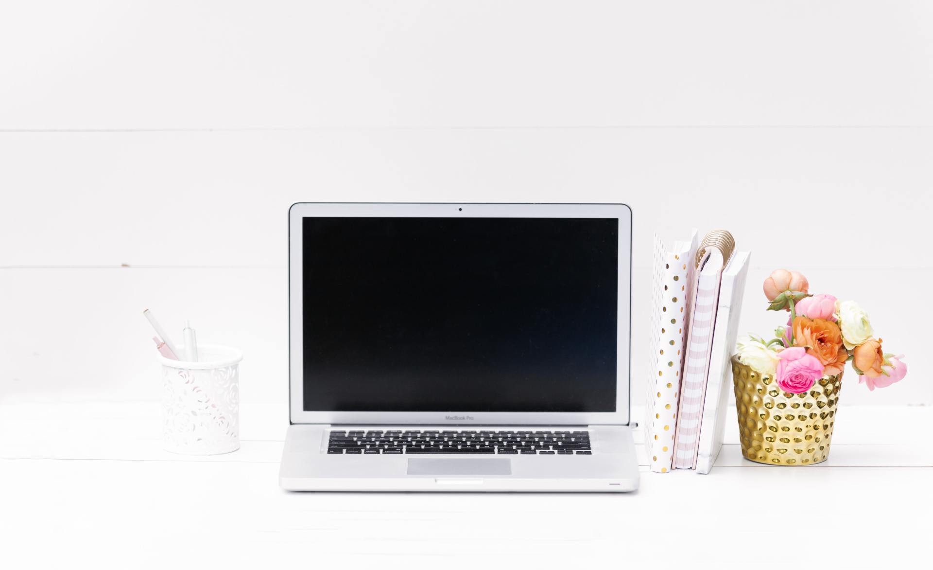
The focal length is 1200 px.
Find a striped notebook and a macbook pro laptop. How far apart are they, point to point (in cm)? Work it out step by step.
Striped notebook: at (699, 344), depth ≈ 122.7 cm
Macbook pro laptop: at (458, 347), depth ≈ 132.0 cm
Difference across the image ≈ 24.8 cm
Depth difference = 132.0 - 122.7 = 9.3 cm
Distance = sqrt(difference across the image^2 + depth difference^2) = sqrt(24.8^2 + 9.3^2) = 26.5 cm
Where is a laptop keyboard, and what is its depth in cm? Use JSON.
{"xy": [458, 443], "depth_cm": 126.8}
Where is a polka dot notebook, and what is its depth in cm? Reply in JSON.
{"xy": [667, 346], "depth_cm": 123.0}
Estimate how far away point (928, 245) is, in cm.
147.5
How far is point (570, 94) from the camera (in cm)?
145.4
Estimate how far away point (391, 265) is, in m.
1.317
